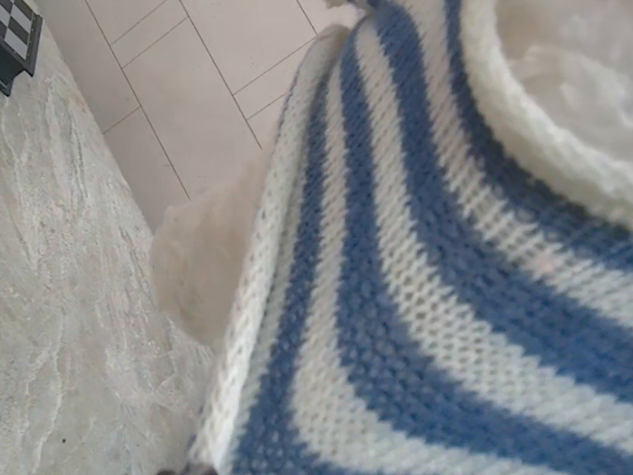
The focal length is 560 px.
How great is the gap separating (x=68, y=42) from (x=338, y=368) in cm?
80.5

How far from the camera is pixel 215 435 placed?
9.4cm

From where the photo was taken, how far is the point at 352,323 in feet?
0.32

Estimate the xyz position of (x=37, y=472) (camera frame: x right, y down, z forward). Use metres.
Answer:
(-0.196, 0.155, 0.371)

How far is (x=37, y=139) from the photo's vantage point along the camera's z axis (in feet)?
1.78

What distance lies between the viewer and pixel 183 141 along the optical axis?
75.6 centimetres

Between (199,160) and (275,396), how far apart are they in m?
0.69

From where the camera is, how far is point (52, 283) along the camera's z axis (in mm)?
471

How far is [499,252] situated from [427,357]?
19 millimetres

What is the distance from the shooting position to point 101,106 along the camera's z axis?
75.9 cm

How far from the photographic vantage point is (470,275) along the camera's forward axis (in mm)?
95

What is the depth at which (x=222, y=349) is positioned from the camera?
99mm

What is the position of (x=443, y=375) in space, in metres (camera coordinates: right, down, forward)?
(0.018, 0.020, 0.096)

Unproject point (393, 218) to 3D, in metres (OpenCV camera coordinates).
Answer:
(0.012, -0.003, 0.099)

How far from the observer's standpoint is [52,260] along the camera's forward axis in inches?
19.10
